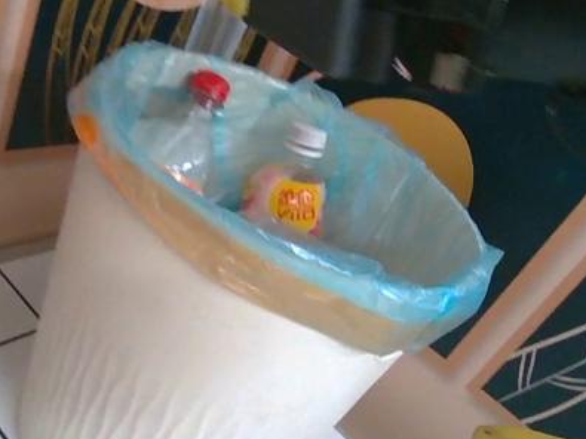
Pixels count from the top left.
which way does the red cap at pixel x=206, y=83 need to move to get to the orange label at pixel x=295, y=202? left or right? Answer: Right.
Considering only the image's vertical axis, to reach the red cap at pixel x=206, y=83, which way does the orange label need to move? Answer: Up.
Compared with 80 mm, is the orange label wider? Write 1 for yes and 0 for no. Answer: 0
